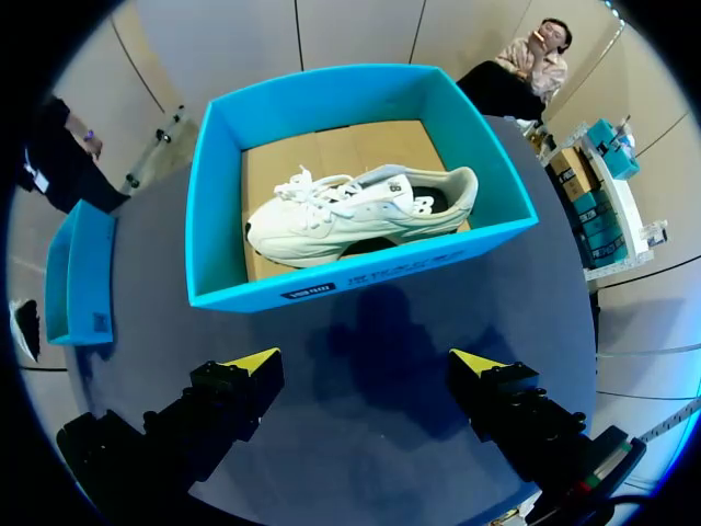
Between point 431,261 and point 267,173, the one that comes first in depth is point 431,261.
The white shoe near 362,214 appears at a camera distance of 22.7 cm.
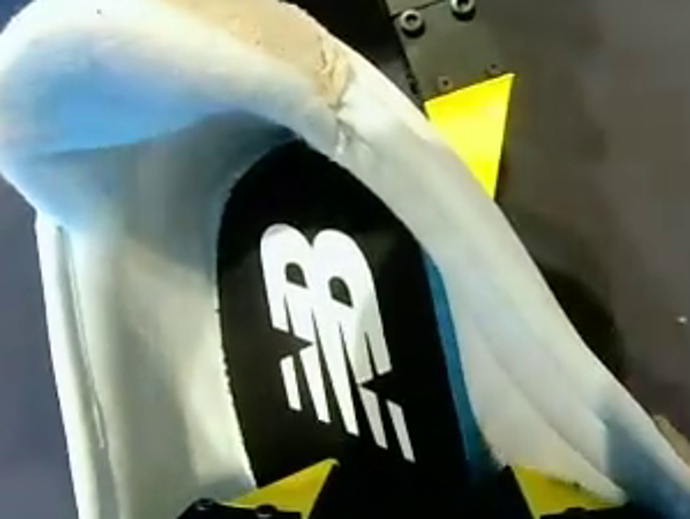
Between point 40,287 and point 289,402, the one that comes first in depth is point 289,402.
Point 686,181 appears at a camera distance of 12.6 cm.
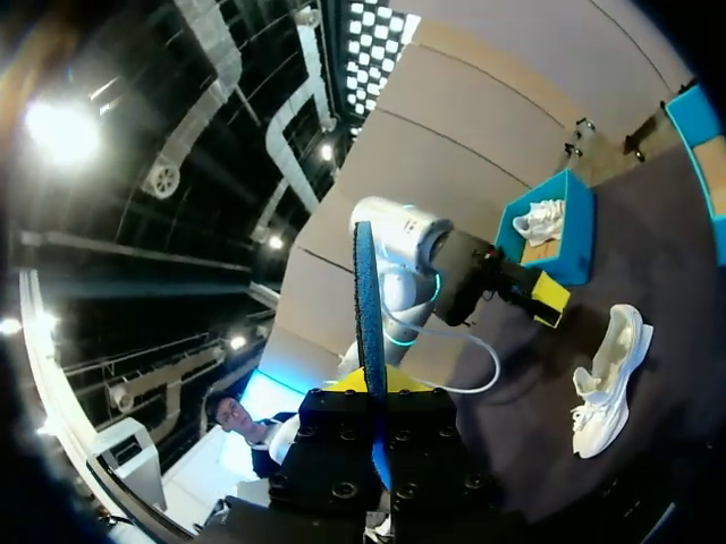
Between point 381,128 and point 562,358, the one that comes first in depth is point 562,358.
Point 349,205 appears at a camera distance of 190.9 cm.
